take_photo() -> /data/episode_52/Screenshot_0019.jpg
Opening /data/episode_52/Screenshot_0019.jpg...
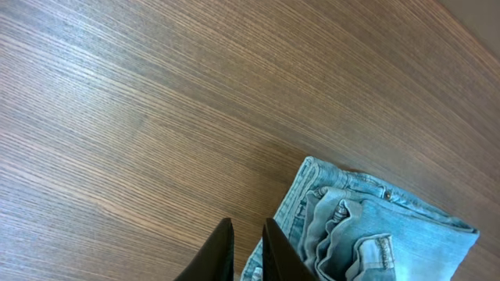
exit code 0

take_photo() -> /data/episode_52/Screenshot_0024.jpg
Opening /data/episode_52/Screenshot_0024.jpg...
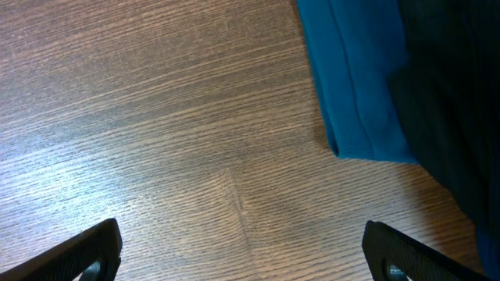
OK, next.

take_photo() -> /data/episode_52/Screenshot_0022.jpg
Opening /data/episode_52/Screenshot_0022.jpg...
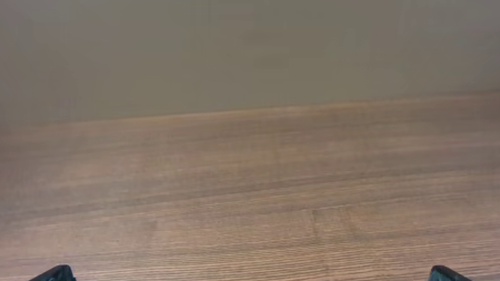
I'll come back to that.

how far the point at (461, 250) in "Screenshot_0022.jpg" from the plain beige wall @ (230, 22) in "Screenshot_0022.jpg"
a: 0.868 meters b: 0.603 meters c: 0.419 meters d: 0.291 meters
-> c
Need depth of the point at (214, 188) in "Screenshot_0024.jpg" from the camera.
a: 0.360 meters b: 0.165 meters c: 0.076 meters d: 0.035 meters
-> b
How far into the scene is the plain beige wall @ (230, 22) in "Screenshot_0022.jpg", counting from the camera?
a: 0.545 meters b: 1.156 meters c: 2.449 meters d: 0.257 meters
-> a
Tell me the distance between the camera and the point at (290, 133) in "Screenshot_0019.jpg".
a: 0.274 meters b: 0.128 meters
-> a
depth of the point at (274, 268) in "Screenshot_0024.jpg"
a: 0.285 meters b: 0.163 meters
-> b
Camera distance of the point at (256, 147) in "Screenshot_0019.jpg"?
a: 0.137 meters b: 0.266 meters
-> b
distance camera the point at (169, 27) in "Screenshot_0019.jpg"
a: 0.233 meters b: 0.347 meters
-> a
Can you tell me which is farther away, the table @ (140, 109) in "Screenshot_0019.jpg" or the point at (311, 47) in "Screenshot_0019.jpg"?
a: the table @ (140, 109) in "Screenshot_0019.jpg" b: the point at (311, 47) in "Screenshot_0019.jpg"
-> b
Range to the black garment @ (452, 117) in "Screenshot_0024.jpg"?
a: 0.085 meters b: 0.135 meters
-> b
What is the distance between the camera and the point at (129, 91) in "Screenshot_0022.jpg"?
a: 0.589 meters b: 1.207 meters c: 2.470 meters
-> a
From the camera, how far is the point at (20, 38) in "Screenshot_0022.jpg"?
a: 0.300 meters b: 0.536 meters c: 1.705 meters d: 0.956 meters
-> b
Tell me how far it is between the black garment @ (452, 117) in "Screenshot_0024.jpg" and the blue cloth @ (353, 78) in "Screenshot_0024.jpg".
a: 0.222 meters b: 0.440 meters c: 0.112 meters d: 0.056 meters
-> d
